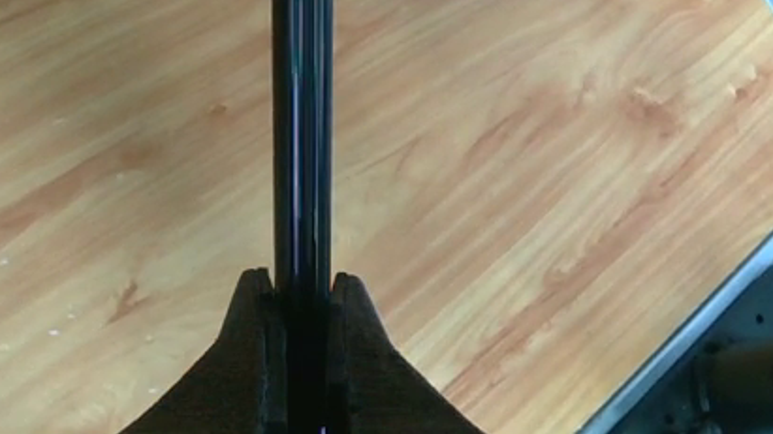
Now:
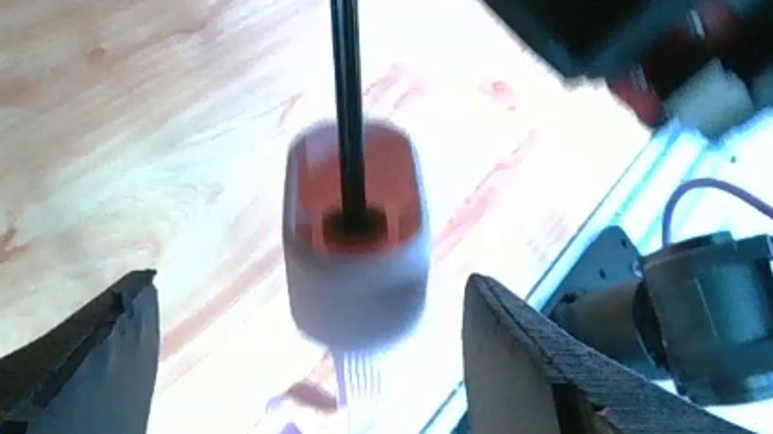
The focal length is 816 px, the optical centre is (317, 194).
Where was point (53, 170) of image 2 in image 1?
[173, 227]
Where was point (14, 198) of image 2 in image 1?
[137, 255]
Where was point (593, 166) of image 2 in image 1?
[764, 193]
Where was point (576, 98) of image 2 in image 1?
[749, 117]
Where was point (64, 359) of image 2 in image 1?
on the gripper
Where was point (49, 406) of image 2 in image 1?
on the gripper
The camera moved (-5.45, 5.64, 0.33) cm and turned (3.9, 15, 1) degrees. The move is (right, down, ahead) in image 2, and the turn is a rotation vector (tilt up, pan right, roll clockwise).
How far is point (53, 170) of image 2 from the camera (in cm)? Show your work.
In image 1: (173, 227)
Lens distortion: small
Corrected for the turn = (173, 227) rotated by (-3.9, -15, -1) degrees = (-64, 293)
Parallax in y = 293 - 170 = 123 px
Pixels from centre = 293 - 194 = 99 px
Depth = (focal length * move down - pixels from centre * move ahead) / parallax = (816 * 5.64 - 99 * 0.33) / 123 = (4602.24 - 32.67) / 123 = 4569.57 / 123 = 37.2 cm
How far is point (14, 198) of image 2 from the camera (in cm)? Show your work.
In image 1: (137, 255)
Lens distortion: small
Corrected for the turn = (137, 255) rotated by (-3.9, -15, -1) degrees = (-108, 326)
Parallax in y = 326 - 198 = 128 px
Pixels from centre = 326 - 194 = 132 px
Depth = (focal length * move down - pixels from centre * move ahead) / parallax = (816 * 5.64 - 132 * 0.33) / 128 = (4602.24 - 43.56) / 128 = 4558.68 / 128 = 35.6 cm
